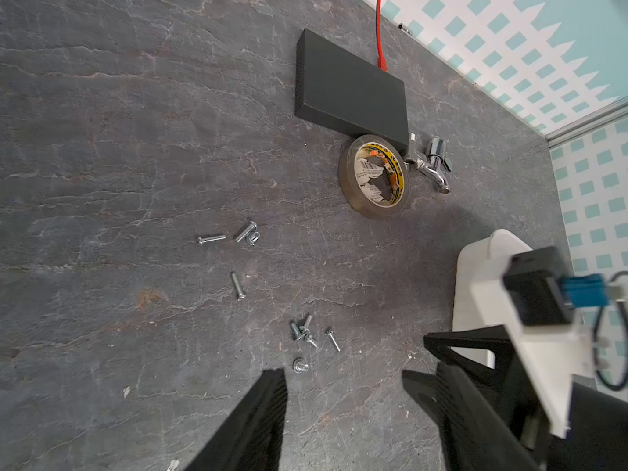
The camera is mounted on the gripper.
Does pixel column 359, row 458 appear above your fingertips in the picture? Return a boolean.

false

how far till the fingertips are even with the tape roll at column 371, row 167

30.3 centimeters

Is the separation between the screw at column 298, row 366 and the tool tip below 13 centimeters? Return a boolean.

false

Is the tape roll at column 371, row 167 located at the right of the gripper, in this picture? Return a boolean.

true

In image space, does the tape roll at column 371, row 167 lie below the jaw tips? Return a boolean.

false

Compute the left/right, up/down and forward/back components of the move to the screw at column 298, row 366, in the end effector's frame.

5.3 centimeters to the left, 14.5 centimeters down and 12.1 centimeters forward

